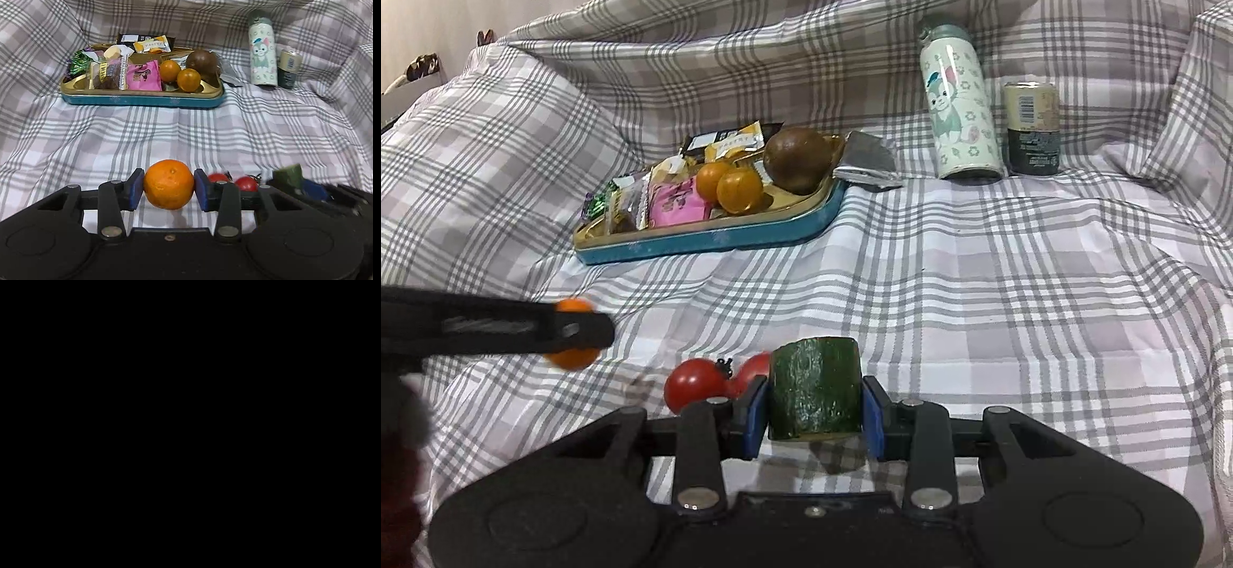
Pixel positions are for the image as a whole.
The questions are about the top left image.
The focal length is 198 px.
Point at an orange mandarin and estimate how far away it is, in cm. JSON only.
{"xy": [169, 184], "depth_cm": 12.7}
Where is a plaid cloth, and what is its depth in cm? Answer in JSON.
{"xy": [261, 126], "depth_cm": 31.1}
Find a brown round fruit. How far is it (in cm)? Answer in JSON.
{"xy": [202, 61], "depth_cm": 33.7}
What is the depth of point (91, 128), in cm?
27.1
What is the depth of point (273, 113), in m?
0.344
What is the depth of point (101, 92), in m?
0.305
